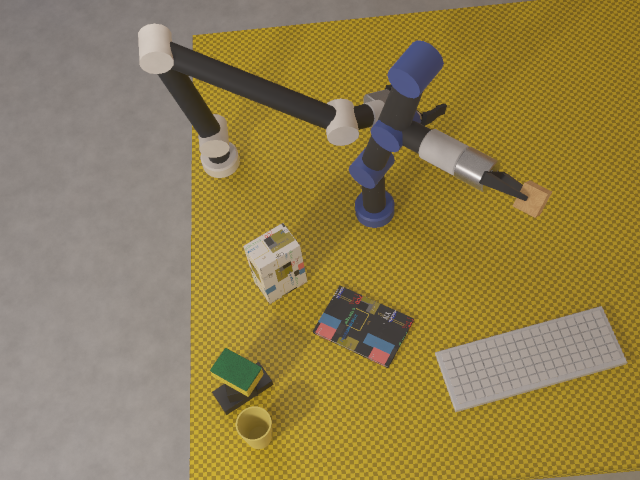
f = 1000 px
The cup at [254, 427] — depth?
2.01 meters or so.

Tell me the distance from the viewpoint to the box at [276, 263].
Its depth is about 2.03 meters.

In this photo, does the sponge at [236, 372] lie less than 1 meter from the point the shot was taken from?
no

